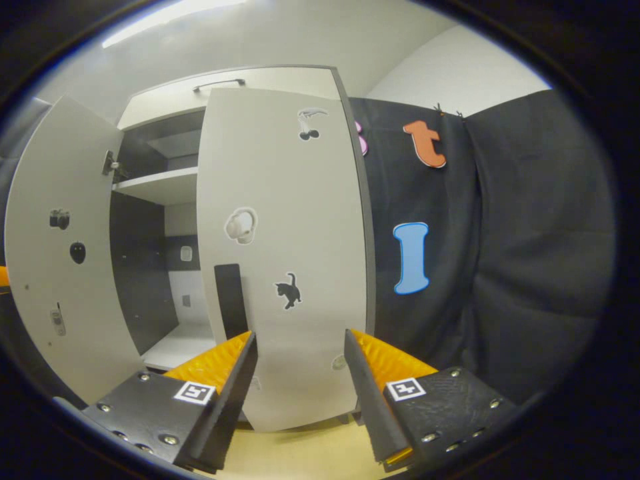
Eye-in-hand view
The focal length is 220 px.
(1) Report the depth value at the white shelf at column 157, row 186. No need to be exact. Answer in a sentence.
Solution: Looking through the camera, the white shelf at column 157, row 186 is about 34 centimeters away.
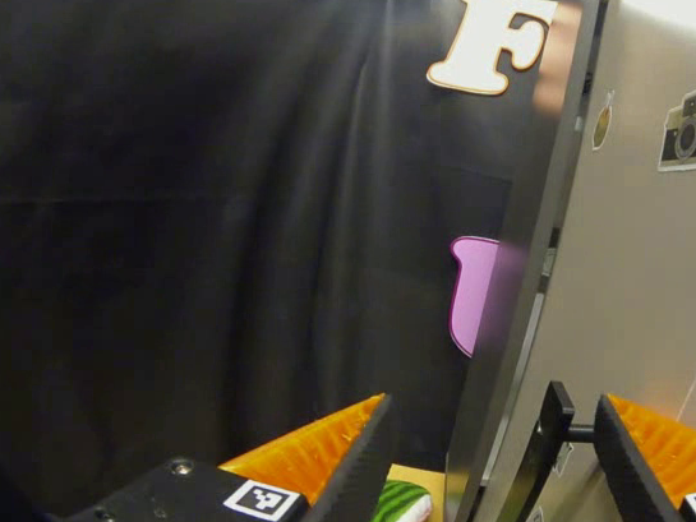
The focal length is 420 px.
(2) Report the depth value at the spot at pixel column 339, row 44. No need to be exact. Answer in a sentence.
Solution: Looking through the camera, the spot at pixel column 339, row 44 is about 72 centimeters away.
